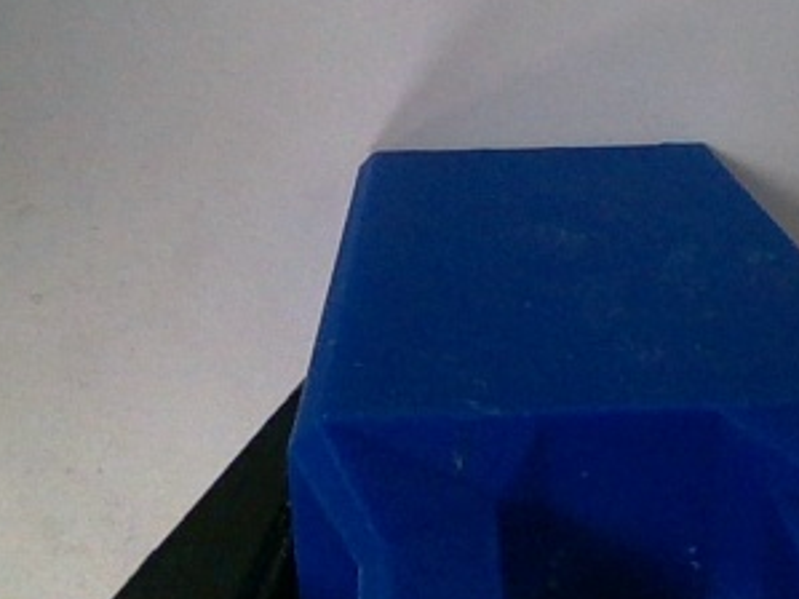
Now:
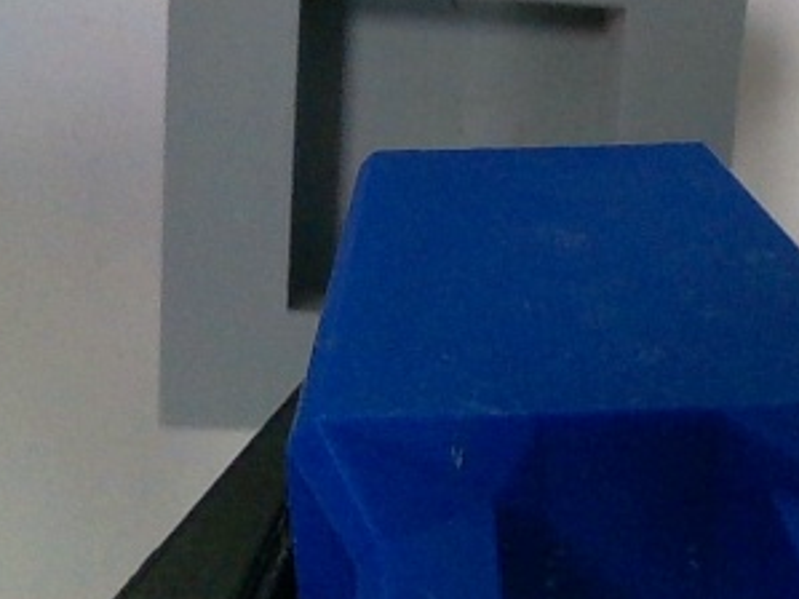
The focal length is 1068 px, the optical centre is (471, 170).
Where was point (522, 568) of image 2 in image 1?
on the gripper
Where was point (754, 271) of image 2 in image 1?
on the gripper
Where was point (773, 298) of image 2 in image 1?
on the gripper
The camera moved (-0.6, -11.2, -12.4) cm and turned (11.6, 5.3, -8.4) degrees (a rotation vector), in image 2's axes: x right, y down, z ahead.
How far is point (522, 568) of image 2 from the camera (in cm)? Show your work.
In image 1: it moves with the camera, so can't triangulate
Depth by eye ≈ 7.1 cm
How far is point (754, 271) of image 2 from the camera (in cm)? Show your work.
In image 1: it moves with the camera, so can't triangulate
Depth by eye ≈ 8.9 cm
